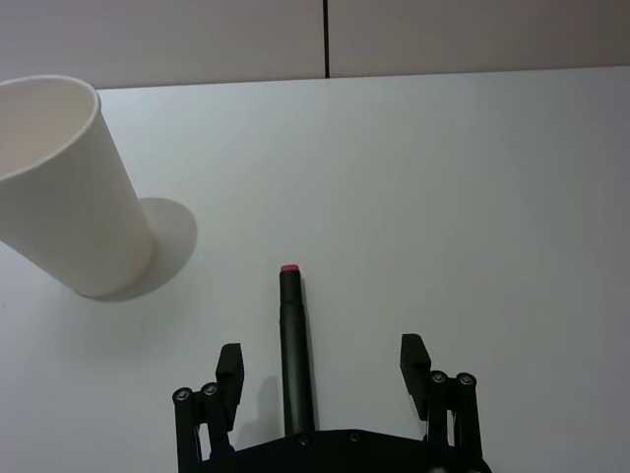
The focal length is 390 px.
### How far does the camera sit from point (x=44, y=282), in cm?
27.9 centimetres, roughly.

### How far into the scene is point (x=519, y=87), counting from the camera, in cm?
Depth: 38.7 centimetres.

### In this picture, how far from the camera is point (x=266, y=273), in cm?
Somewhere near 27.9 centimetres.

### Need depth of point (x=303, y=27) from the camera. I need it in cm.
37.4 centimetres from the camera.

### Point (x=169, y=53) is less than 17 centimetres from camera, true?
No

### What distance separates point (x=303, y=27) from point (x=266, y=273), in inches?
Approximately 9.8 inches.

